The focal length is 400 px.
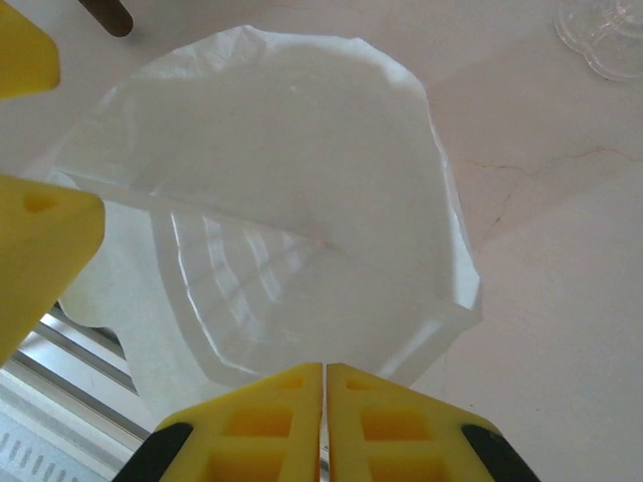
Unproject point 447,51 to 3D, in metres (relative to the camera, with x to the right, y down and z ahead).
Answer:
(0.085, -0.126, 0.261)

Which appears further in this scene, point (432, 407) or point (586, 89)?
point (586, 89)

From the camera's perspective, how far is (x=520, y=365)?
10.18 inches

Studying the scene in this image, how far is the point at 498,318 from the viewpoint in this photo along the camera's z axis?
0.260 m

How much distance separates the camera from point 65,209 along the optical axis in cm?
7.5

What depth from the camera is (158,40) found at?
0.286 m

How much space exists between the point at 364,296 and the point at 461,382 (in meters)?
0.129

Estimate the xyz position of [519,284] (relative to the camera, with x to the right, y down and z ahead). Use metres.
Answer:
(0.132, 0.029, 0.258)

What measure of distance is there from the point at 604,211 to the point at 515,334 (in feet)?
0.318

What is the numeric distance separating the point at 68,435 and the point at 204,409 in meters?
0.316

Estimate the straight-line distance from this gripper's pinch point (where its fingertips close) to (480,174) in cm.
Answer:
21.1

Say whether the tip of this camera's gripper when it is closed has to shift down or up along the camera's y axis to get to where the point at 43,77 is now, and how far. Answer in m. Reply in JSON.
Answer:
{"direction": "up", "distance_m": 0.083}

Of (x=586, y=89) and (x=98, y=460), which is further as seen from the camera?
(x=98, y=460)

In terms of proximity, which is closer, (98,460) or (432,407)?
(432,407)

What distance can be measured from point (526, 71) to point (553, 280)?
137 millimetres

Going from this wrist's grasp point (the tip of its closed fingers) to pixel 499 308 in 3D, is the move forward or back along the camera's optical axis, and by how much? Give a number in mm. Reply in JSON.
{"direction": "forward", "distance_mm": 166}

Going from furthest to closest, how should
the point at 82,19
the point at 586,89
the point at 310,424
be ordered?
1. the point at 82,19
2. the point at 586,89
3. the point at 310,424

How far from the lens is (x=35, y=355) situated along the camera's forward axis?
1.002ft

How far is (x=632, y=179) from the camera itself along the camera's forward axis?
0.248m

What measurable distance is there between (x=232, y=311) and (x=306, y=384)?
112mm

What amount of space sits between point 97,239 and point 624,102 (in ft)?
0.994

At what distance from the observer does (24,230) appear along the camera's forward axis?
0.214ft

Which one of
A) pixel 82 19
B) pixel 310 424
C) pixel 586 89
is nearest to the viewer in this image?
pixel 310 424

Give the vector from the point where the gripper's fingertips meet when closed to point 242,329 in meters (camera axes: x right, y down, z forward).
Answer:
(-0.037, 0.008, 0.090)

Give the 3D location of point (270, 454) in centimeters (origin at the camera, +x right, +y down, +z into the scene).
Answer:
(-0.7, 3.1, 5.8)

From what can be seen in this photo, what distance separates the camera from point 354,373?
8.3 cm

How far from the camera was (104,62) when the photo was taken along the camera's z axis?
291mm
